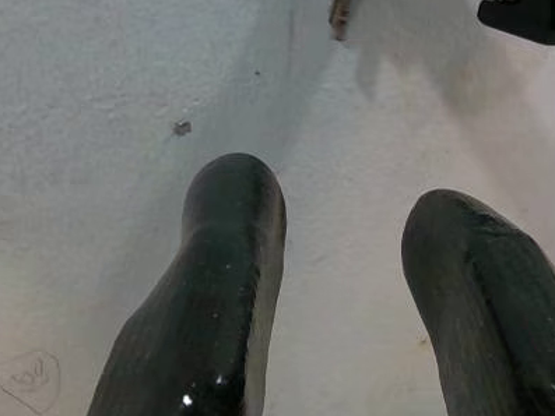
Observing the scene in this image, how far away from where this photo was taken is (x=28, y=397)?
30.1 cm

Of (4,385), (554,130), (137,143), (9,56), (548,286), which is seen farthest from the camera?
(554,130)

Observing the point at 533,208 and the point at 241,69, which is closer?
the point at 241,69

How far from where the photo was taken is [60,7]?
225mm

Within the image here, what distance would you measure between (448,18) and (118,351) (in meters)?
0.273

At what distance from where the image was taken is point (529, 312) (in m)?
0.063

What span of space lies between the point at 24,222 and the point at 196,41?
112 mm

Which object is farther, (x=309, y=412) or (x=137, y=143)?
(x=309, y=412)

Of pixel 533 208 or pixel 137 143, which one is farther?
pixel 533 208

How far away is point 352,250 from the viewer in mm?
334

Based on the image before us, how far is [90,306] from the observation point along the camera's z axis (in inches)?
11.42

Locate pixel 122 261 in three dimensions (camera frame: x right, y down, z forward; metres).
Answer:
(-0.076, 0.026, 0.285)

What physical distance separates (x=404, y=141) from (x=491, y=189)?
0.079m

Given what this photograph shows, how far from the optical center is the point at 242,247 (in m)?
0.073

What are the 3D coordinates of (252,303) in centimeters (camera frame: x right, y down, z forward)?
(-0.3, 1.1, 6.7)

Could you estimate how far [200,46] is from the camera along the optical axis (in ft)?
0.825

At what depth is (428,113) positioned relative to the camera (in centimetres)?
31.0

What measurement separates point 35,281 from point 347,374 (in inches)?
8.10

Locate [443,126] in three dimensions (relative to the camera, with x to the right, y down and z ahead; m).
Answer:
(0.096, -0.047, 0.318)

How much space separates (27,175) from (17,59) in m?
0.051

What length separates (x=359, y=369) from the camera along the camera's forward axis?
380 mm

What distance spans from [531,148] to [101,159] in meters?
0.258

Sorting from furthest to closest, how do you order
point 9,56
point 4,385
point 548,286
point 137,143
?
point 4,385 > point 137,143 > point 9,56 > point 548,286
